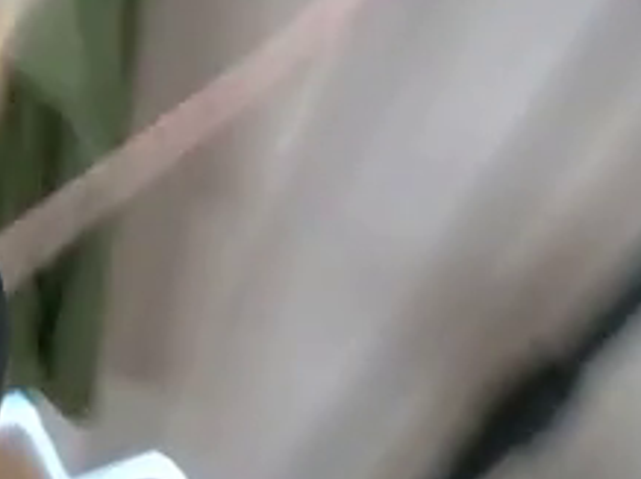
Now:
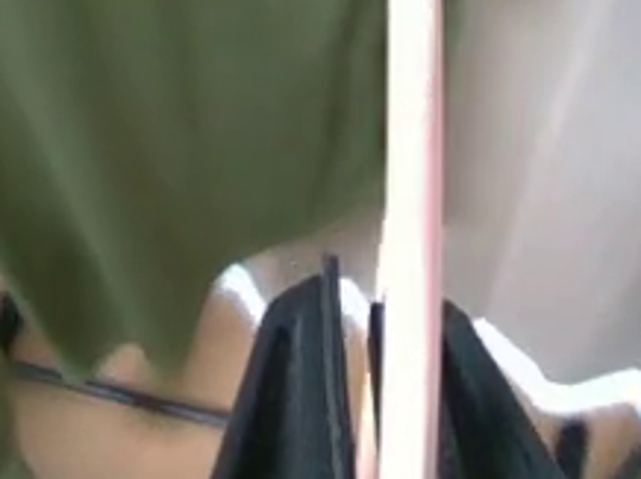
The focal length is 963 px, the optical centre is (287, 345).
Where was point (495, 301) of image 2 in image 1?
[169, 433]
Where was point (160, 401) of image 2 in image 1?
out of view
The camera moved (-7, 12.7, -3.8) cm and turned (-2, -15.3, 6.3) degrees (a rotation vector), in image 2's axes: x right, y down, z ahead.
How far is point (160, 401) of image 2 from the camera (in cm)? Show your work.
Match in image 1: out of view, so can't triangulate
Depth ≈ 115.7 cm
